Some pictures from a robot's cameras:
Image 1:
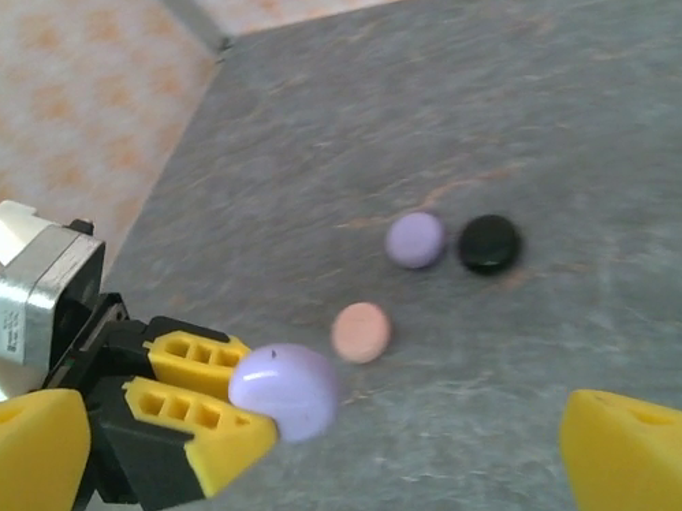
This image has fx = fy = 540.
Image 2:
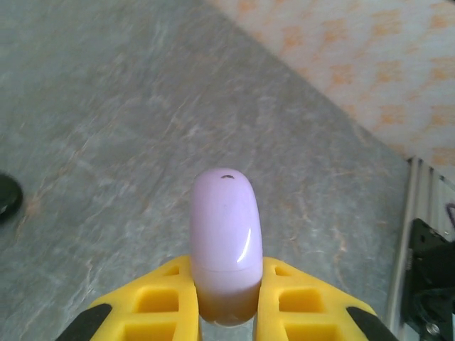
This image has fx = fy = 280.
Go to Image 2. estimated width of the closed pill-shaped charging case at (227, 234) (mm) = 19
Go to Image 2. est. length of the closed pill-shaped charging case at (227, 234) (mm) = 44
